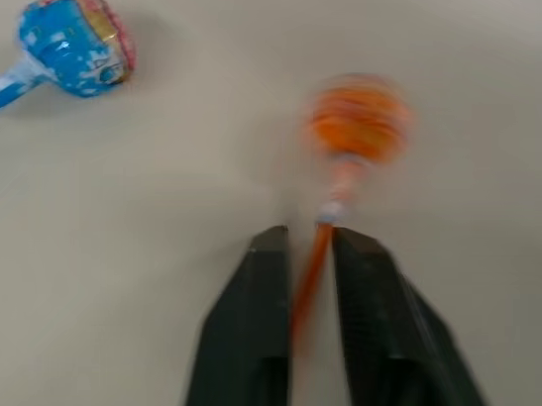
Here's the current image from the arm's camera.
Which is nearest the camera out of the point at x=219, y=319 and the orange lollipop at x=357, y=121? I'd say the point at x=219, y=319.
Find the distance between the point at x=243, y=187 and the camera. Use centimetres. About 11.0 centimetres from the camera.
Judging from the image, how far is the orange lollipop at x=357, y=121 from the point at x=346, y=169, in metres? That's roughly 0.014 metres.
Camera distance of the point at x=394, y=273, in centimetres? Maybe 7.3 centimetres.
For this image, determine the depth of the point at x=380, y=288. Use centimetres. Roughly 6.9 centimetres.
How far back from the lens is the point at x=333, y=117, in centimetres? The camera is 10.1 centimetres from the point at x=333, y=117.
